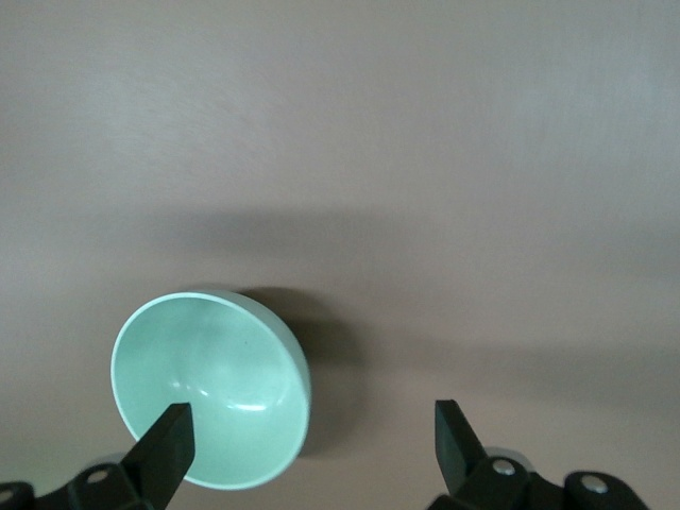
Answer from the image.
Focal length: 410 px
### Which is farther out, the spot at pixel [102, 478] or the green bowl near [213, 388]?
the green bowl near [213, 388]

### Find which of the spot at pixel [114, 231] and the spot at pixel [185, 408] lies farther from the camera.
the spot at pixel [114, 231]

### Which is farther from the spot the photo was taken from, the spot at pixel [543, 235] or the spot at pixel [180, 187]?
the spot at pixel [180, 187]

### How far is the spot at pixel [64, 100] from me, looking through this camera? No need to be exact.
about 29 centimetres

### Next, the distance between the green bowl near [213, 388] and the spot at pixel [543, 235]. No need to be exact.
about 25 centimetres

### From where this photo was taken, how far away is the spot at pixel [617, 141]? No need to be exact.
about 23 centimetres

